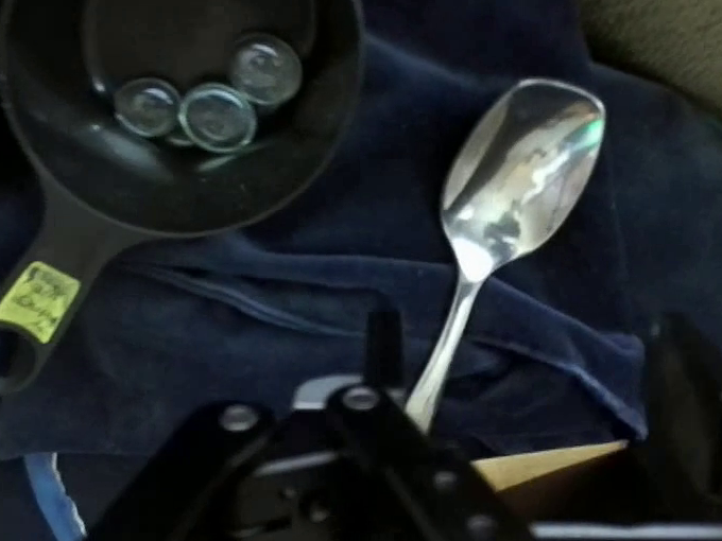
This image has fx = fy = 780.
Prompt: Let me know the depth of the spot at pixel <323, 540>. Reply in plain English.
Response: Along the camera's viewing axis, the spot at pixel <323, 540> is 120 millimeters out.

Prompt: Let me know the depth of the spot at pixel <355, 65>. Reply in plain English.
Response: Along the camera's viewing axis, the spot at pixel <355, 65> is 184 millimeters out.

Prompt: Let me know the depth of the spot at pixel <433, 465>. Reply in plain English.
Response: Along the camera's viewing axis, the spot at pixel <433, 465> is 99 millimeters out.

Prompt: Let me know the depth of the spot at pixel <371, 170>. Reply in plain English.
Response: Along the camera's viewing axis, the spot at pixel <371, 170> is 222 millimeters out.

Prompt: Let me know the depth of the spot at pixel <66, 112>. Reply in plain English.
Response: Along the camera's viewing axis, the spot at pixel <66, 112> is 204 millimeters out.

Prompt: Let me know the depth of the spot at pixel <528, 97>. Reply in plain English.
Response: Along the camera's viewing axis, the spot at pixel <528, 97> is 208 millimeters out.

